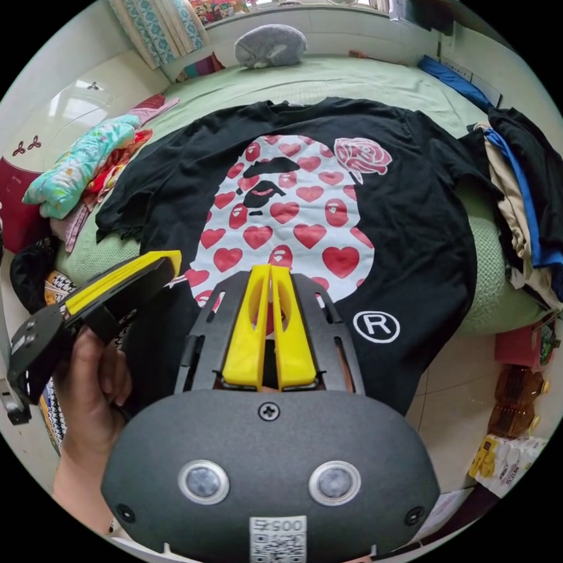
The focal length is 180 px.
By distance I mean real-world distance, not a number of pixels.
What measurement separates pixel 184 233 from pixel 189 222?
1.9 cm

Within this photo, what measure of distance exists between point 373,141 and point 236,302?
13.23 inches

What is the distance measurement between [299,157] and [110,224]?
1.424 feet

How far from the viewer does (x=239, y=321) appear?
81 mm

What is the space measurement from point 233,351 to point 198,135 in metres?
0.458

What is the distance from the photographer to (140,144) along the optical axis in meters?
0.425

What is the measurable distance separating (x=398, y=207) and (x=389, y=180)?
0.051m

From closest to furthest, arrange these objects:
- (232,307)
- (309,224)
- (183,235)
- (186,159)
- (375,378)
(232,307), (375,378), (309,224), (183,235), (186,159)

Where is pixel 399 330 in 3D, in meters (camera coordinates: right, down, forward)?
(0.116, 0.048, 0.157)

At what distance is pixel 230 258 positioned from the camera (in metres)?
0.226

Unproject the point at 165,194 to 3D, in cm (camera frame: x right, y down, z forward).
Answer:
(-21.1, -15.8, 27.0)

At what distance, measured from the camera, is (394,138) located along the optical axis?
22.5cm

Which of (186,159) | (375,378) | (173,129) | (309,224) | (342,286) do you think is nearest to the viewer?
(375,378)

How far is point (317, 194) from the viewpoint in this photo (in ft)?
0.746

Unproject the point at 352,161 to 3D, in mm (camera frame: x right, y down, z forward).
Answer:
(112, -182, 234)

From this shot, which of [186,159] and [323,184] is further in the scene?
[186,159]

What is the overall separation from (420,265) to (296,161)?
0.761 ft

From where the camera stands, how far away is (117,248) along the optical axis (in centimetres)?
28.8

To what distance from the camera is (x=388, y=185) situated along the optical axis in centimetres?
21.0

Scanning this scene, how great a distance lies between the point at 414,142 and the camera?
0.210 m

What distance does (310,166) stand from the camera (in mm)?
248

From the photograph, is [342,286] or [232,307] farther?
[342,286]

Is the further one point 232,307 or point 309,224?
point 309,224
